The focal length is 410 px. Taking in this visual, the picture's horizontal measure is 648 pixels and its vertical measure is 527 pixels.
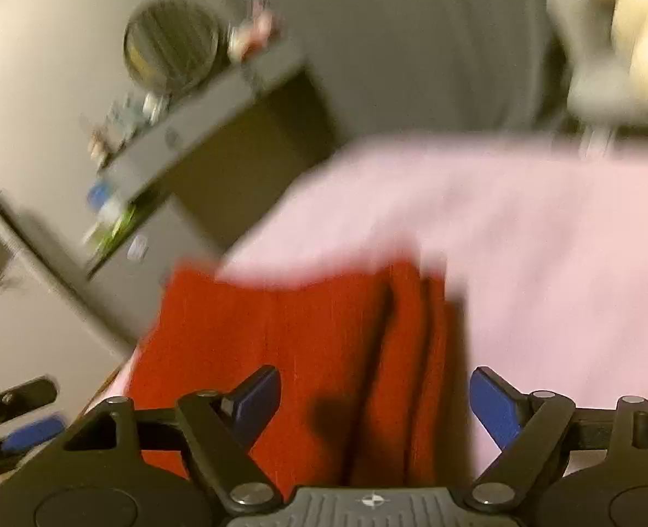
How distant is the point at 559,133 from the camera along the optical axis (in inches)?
36.23

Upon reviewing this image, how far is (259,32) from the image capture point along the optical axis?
151.7cm

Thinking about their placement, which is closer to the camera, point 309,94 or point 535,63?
point 535,63

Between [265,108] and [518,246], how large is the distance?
1.750 m

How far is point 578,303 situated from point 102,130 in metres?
1.688

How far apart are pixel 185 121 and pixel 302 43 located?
546 millimetres

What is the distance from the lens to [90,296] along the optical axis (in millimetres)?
1364

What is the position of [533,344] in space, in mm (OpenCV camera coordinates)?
(122, 48, 213)

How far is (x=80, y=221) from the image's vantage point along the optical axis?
4.737 feet

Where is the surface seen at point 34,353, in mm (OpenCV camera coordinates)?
(-1330, 383, 1468)

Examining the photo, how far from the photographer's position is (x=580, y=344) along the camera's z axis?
0.192m

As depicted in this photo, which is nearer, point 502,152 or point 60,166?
point 502,152

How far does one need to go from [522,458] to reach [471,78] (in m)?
1.169

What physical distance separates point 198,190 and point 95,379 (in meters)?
0.993

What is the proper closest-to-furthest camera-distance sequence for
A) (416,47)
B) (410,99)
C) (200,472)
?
(200,472)
(416,47)
(410,99)

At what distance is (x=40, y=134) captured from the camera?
4.234 ft

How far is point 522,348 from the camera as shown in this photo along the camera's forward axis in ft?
0.704

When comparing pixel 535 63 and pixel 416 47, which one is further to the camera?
pixel 416 47

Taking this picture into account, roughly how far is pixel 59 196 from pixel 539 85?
5.618ft

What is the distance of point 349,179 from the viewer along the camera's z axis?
555 mm

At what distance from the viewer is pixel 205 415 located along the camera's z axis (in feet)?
0.279

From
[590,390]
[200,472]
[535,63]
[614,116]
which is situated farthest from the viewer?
[535,63]

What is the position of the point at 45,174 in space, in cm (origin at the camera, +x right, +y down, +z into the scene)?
(-114.2, -36.2, 133.5)
